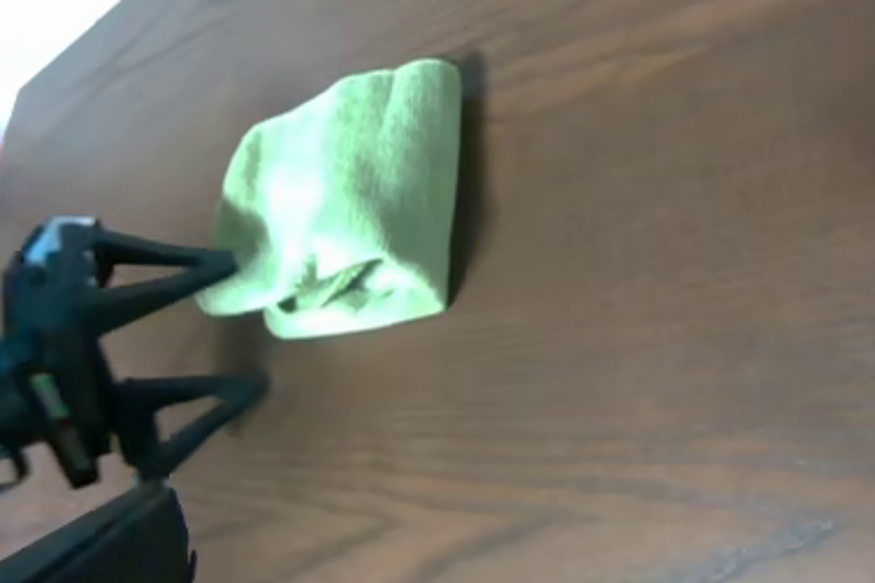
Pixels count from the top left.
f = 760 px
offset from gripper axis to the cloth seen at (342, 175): left: 8.8 cm, down: 3.6 cm
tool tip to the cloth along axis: 25.1 cm
